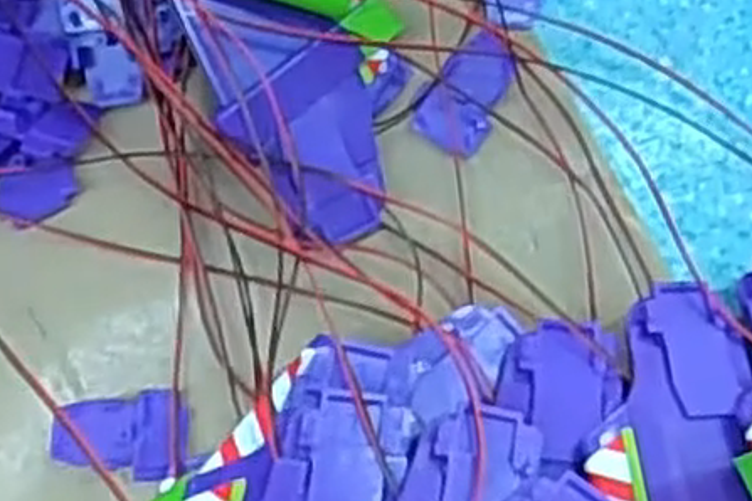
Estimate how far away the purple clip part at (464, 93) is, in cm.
26.1
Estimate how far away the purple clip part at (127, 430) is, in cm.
24.6
